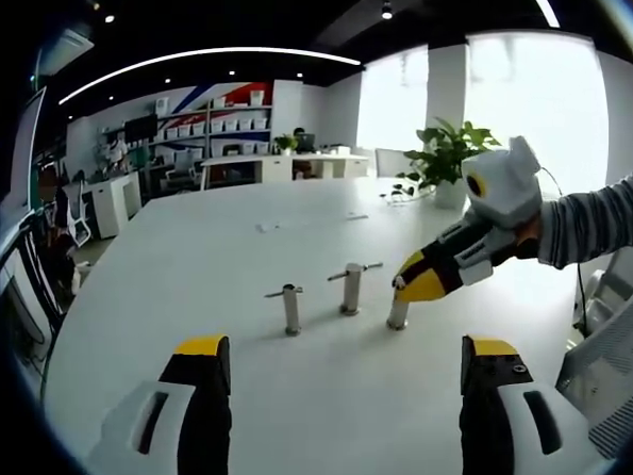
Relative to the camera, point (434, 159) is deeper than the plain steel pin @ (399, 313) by 492mm.
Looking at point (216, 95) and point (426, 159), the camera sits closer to point (426, 159).
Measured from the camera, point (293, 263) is 390mm away.
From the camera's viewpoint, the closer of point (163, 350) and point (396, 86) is point (163, 350).
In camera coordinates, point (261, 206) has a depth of 714mm.
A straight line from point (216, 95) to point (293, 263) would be 5771mm long.
